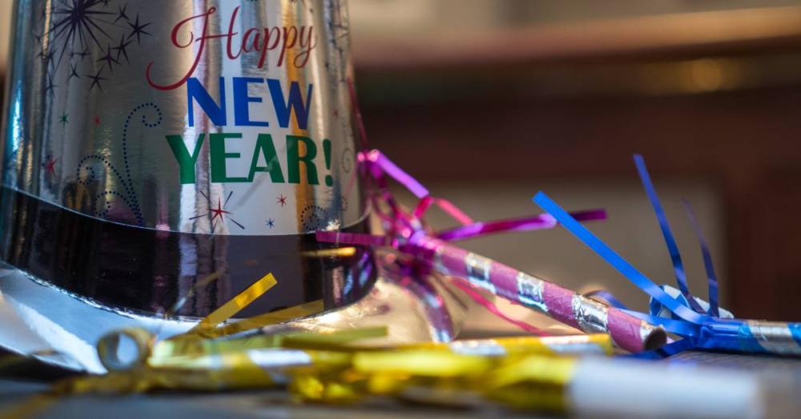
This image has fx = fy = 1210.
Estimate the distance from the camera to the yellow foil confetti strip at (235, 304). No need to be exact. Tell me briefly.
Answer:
Around 18 inches.
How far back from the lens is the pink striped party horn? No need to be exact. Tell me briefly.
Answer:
About 19 inches from the camera.
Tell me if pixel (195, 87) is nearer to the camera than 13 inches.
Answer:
No
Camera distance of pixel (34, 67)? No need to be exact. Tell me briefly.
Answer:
Depth: 19 inches.
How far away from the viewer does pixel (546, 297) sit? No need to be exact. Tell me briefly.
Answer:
19 inches.
